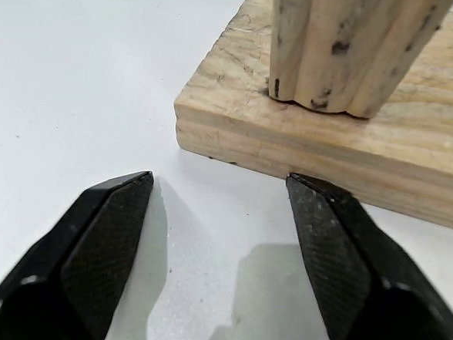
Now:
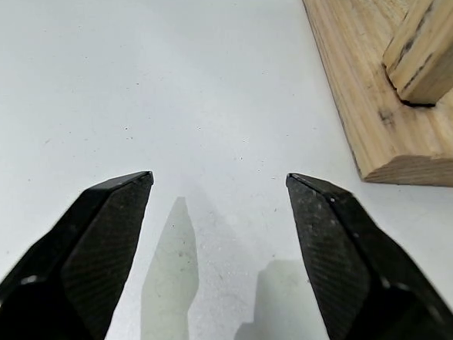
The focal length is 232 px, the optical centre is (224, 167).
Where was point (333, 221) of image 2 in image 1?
on the gripper
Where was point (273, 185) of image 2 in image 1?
[225, 300]
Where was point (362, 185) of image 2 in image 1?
hidden
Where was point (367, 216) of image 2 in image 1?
on the gripper
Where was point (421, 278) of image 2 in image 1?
on the gripper
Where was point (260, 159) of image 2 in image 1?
[207, 252]
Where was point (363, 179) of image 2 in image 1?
hidden
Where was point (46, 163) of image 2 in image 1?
out of view
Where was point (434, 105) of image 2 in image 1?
moved
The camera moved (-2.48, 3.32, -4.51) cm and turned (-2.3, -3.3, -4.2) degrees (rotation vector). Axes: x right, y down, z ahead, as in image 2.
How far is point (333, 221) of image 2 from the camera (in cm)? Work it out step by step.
Match in image 1: it moves with the camera, so can't triangulate
Depth by eye ≈ 6.4 cm
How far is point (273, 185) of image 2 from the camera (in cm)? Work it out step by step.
Match in image 1: (225, 300)
Lens distortion: small
With the camera's turn undone = (225, 300) rotated by (2.3, 3.3, 4.2) degrees = (229, 288)
Parallax in y = 288 - 185 = 103 px
Pixels from centre = 288 - 167 = 121 px
Depth = (focal length × move down - pixels from centre × move ahead) / parallax = (232 × 3.32 - 121 × (-4.51)) / 103 = (770.24 - (-545.71)) / 103 = 1315.95 / 103 = 12.8 cm
